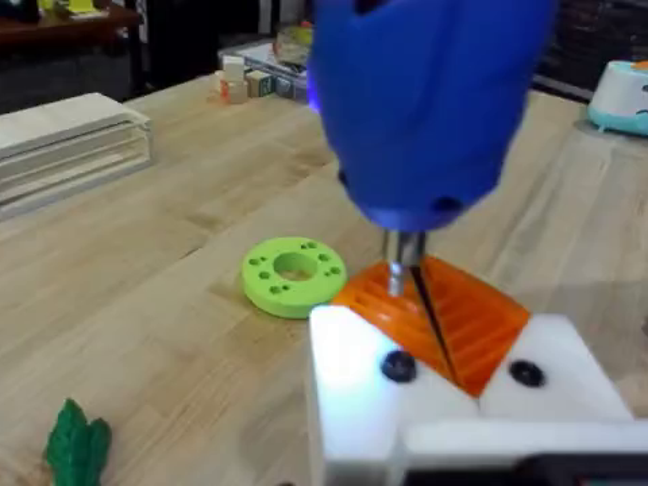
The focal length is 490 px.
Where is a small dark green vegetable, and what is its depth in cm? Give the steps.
Pixel: (77, 443)
Edge pixels: (47, 439), (108, 451)
Span in pixels = sqrt((108 - 47)^2 + (451 - 439)^2) = 62 px
True span ≈ 3.4 cm
Depth = focal length * true span / span in pixels = 490 * 3.4 / 62 = 26.9 cm
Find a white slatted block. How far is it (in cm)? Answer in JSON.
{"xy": [46, 146], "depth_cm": 49.6}
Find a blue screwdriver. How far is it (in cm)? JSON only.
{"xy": [424, 110], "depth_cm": 8.4}
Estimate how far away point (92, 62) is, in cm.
325.0
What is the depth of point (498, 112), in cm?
8.7
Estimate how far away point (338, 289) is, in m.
0.397
